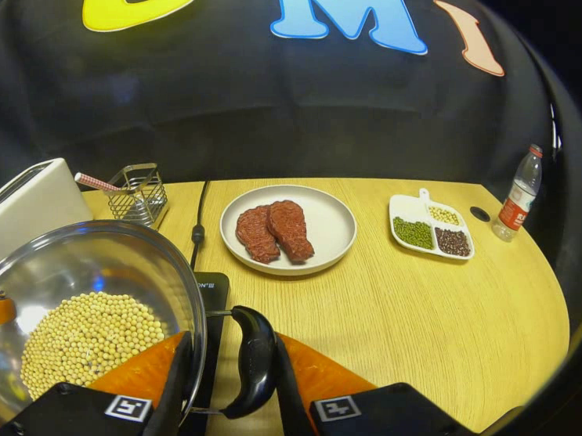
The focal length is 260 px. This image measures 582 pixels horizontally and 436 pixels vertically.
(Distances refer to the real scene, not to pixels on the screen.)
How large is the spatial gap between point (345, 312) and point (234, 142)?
0.442 meters

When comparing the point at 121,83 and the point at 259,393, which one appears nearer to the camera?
the point at 259,393

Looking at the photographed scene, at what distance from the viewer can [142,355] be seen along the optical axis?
88 millimetres

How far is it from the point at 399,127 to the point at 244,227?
17.51 inches

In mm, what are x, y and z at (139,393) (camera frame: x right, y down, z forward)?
(-52, 75, 59)

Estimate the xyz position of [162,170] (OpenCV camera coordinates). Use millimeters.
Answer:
(-309, -139, 548)

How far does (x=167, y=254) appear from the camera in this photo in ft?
0.521

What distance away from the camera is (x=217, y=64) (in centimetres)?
40.6

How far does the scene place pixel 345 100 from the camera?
0.480 metres

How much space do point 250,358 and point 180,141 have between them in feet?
1.774

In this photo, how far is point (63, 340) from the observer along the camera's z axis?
12.6 cm

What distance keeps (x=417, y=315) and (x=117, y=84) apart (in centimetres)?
72.1

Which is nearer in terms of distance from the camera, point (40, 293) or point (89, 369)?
point (89, 369)

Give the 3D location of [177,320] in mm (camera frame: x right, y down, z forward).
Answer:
(-82, 88, 160)

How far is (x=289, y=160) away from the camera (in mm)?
560

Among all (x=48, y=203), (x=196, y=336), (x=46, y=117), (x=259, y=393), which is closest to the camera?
(x=259, y=393)

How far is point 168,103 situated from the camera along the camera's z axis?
0.445 meters

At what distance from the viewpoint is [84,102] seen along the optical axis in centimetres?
37.5

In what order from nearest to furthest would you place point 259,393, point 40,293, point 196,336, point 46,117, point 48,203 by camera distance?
point 259,393 < point 196,336 < point 40,293 < point 48,203 < point 46,117

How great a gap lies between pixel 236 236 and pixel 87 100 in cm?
50.8

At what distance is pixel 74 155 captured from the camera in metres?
0.432

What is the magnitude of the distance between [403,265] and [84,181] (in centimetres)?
49.4

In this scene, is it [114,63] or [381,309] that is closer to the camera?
[381,309]
